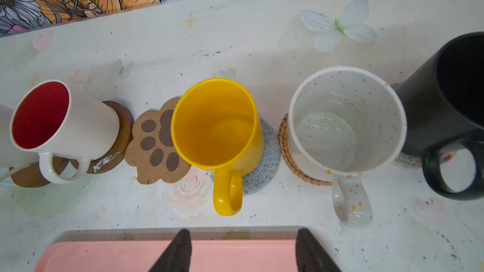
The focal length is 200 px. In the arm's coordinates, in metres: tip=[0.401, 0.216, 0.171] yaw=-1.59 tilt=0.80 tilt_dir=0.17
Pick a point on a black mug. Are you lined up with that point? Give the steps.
Black mug: pixel (471, 93)
Going straight down, the gripper lands at: (266, 211)
Error right in the picture ~ 0.214 m
Error up in the picture ~ 0.110 m
Picture right, in the arm's axes = (cos(yaw), sin(yaw)) = (cos(-1.59), sin(-1.59)) = (-0.019, -1.000)
Picture up, in the arm's axes = (-sin(yaw), cos(yaw)) = (1.000, -0.019)
Move = error right * picture right + error up * picture up = 0.214 * (-0.019, -1.000) + 0.110 * (1.000, -0.019) = (0.106, -0.216) m
Goal = tip + move = (0.401, 0.216) + (0.106, -0.216) = (0.507, 0.000) m
Length of the move = sqrt(0.106**2 + (-0.216)**2) = 0.241 m
Lined up (within 0.02 m)? 0.241 >= 0.02, so no
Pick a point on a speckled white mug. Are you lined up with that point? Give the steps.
Speckled white mug: pixel (345, 123)
Going straight down, the gripper lands at: (266, 211)
Error right in the picture ~ 0.102 m
Error up in the picture ~ 0.097 m
Picture right, in the arm's axes = (cos(yaw), sin(yaw)) = (cos(-1.59), sin(-1.59)) = (-0.019, -1.000)
Picture up, in the arm's axes = (-sin(yaw), cos(yaw)) = (1.000, -0.019)
Move = error right * picture right + error up * picture up = 0.102 * (-0.019, -1.000) + 0.097 * (1.000, -0.019) = (0.095, -0.104) m
Goal = tip + move = (0.401, 0.216) + (0.095, -0.104) = (0.496, 0.112) m
Length of the move = sqrt(0.095**2 + (-0.104)**2) = 0.141 m
Lined up (within 0.02 m)? 0.141 >= 0.02, so no
